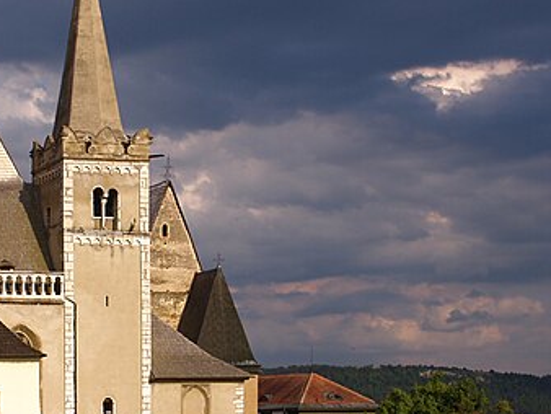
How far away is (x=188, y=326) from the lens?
6829cm

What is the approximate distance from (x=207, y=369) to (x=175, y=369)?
1305 mm

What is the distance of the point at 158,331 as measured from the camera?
59.5m

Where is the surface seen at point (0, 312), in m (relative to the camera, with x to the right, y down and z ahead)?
(-9.94, 3.81, 54.65)

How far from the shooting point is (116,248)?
2228 inches

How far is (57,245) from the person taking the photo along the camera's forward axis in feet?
185

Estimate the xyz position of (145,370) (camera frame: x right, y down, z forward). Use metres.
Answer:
(-4.84, 6.13, 56.73)

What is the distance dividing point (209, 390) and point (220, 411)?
918 mm

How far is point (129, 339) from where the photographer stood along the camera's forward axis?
56665 mm

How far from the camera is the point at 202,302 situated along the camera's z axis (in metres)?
68.0

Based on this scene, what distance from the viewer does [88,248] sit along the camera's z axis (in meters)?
56.4

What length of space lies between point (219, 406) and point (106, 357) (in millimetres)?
5056

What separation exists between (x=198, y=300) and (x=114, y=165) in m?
13.1

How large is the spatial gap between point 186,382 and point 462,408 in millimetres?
10997

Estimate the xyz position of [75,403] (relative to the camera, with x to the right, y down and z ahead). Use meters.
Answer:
(-7.31, 7.21, 55.46)

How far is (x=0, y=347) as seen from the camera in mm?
38186

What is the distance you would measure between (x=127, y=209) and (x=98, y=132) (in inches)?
122

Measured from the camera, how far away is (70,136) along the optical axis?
5682 cm
